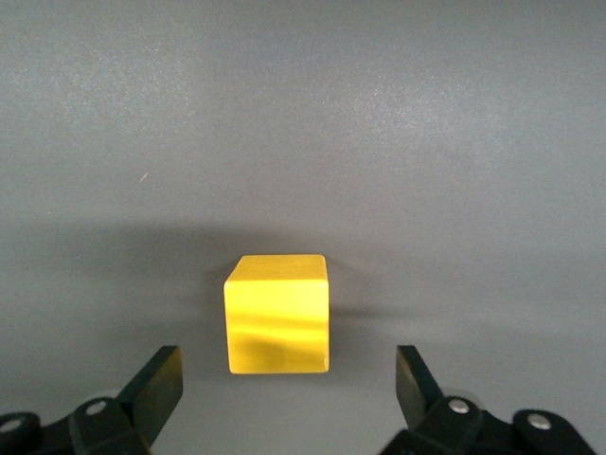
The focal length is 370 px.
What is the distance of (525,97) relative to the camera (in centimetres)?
20.9

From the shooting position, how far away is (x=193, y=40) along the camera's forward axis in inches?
7.94

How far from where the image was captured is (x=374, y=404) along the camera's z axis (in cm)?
23.9

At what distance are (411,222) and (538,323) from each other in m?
0.11

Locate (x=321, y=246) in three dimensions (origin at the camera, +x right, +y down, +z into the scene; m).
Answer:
(0.010, 0.011, 0.221)

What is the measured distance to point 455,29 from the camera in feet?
0.67

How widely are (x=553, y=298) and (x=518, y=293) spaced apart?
0.02 meters

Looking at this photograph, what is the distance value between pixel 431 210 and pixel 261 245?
0.10 metres

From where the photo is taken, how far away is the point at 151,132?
0.21 meters

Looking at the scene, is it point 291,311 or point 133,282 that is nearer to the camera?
point 291,311

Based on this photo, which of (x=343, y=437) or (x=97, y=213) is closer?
(x=97, y=213)

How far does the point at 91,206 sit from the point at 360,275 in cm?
16.6

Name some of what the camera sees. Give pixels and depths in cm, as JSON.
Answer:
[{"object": "block", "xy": [278, 314], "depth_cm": 17.4}]

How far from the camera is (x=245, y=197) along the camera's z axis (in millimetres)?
216

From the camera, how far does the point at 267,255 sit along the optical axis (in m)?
0.22

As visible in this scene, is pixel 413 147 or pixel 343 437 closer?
pixel 413 147

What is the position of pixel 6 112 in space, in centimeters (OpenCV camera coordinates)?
(-17.0, -6.6, 20.7)

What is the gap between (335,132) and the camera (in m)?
0.21
